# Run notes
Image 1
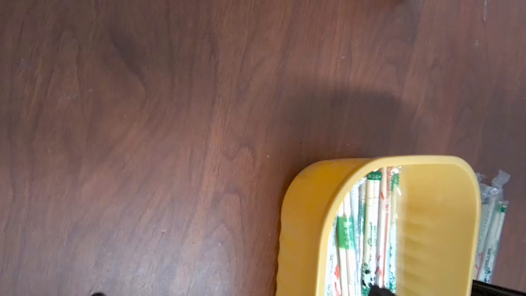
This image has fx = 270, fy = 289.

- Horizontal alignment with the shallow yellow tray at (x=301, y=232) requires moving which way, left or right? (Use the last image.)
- right
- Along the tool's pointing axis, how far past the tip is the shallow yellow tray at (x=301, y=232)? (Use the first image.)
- 7.3 cm
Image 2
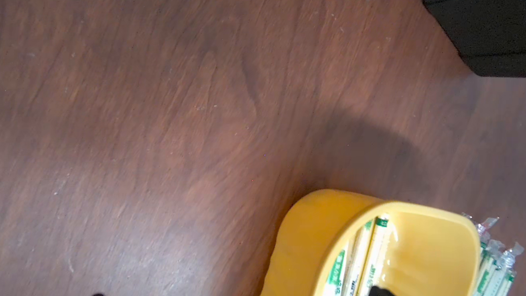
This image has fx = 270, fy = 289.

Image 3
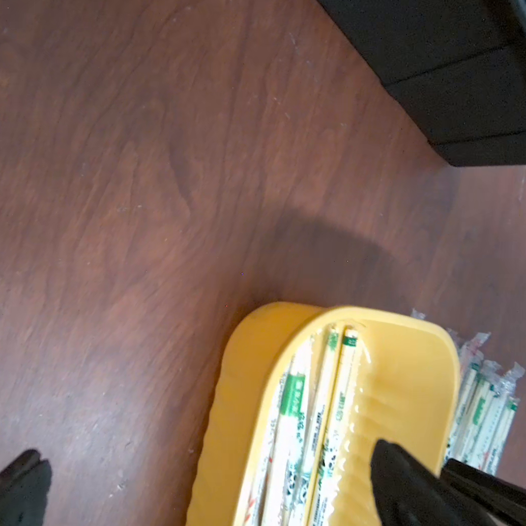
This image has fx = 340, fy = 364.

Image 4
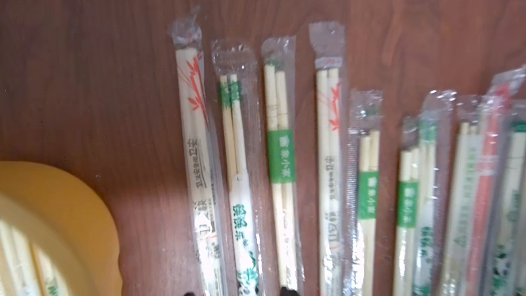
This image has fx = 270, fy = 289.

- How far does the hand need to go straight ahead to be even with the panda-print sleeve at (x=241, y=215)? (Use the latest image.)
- 5.6 cm
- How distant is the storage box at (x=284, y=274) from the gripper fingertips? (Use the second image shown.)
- 9.2 cm
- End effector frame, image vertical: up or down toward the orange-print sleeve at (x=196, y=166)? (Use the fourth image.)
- up
